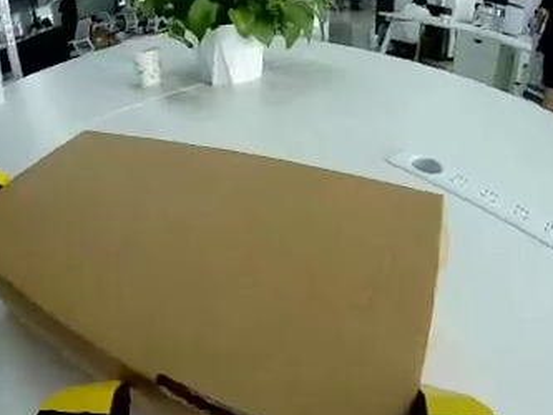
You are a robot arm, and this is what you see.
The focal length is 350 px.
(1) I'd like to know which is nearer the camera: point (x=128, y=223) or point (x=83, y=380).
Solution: point (x=128, y=223)
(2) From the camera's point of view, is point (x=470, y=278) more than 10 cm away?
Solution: yes
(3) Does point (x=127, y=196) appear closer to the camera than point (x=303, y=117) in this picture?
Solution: yes
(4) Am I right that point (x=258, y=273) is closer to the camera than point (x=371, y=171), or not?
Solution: yes
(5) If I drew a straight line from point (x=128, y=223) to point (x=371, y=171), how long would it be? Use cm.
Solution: 29.6 cm
